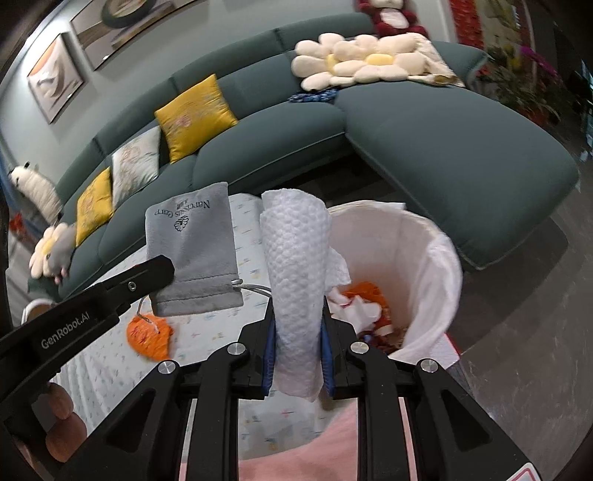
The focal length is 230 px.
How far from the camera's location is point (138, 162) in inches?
39.01

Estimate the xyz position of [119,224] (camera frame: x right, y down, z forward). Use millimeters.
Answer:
(-927, -126, 924)

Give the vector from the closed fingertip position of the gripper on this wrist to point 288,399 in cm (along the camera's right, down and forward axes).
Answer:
(-1.3, 14.2, 10.2)

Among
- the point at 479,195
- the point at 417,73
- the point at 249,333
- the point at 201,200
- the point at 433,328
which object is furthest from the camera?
the point at 417,73

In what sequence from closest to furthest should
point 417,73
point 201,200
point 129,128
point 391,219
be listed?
point 201,200 < point 391,219 < point 417,73 < point 129,128

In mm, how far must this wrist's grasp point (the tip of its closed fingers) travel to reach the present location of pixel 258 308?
208

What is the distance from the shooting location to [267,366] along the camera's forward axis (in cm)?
7.2

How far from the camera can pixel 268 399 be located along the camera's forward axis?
237 mm

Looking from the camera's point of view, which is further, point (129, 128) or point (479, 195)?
point (129, 128)

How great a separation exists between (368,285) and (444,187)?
289mm

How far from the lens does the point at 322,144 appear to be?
867 mm

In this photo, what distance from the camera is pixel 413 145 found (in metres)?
0.526

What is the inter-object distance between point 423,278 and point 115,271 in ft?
2.643

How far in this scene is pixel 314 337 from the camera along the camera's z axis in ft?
0.300

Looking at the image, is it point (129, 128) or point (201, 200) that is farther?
point (129, 128)

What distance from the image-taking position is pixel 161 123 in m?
1.040

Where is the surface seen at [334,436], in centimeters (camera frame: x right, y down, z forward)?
(3.5, 17.9, 16.4)

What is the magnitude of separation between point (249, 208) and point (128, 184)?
3.395 feet

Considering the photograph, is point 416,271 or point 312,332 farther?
point 416,271

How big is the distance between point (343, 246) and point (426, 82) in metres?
0.932

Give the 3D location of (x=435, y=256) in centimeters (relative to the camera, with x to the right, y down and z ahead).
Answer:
(17.9, 0.9, 26.1)

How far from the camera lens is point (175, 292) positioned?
0.136 m

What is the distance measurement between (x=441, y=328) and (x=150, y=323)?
0.440 metres

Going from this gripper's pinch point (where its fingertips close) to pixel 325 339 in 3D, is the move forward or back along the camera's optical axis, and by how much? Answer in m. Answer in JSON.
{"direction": "back", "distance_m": 0.043}

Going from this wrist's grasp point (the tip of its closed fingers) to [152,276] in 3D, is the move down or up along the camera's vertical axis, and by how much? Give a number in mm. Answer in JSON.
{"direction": "up", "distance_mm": 20}

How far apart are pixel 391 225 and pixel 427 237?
68 mm

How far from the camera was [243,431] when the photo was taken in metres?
0.216
